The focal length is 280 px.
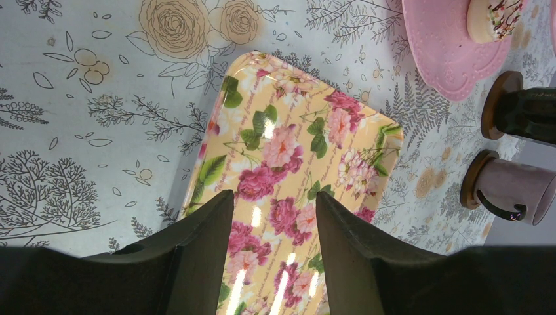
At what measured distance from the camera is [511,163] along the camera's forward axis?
453 millimetres

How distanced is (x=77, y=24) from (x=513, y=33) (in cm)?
53.1

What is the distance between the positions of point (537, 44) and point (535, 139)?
19.0 cm

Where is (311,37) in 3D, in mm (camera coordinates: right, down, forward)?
(25, -94, 216)

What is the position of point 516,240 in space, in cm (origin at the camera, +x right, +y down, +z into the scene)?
(54.9, 18.5, 64.6)

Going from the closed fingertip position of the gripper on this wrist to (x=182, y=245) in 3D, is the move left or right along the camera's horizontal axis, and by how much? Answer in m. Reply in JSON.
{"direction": "left", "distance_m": 0.024}

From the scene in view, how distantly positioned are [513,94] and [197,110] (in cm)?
47.1

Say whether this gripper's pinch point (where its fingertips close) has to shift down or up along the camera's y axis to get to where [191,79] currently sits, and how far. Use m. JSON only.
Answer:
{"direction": "up", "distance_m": 0.069}

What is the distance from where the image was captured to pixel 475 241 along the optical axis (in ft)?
1.962

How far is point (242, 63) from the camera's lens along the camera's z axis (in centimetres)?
17.7

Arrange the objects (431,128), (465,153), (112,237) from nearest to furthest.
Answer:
1. (112,237)
2. (431,128)
3. (465,153)

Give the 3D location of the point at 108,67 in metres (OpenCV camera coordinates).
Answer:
(-0.092, -0.050, 0.150)

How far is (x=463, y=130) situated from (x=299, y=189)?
30.6 cm

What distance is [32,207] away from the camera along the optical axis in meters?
0.149

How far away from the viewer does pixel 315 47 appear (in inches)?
8.66

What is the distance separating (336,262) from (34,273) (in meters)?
0.081

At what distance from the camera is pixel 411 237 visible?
16.41 inches

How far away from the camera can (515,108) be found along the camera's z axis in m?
0.404

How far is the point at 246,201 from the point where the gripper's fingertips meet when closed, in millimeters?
77

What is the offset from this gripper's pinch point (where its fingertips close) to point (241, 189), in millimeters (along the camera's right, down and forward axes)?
(-27, 3, 67)

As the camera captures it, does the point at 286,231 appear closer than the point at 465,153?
Yes

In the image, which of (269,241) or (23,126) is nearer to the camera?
(23,126)

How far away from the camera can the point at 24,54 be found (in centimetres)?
13.0

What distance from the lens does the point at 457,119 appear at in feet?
1.273

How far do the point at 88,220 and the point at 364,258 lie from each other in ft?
0.554

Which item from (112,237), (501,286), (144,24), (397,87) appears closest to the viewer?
(501,286)

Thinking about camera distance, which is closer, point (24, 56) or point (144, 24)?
point (24, 56)
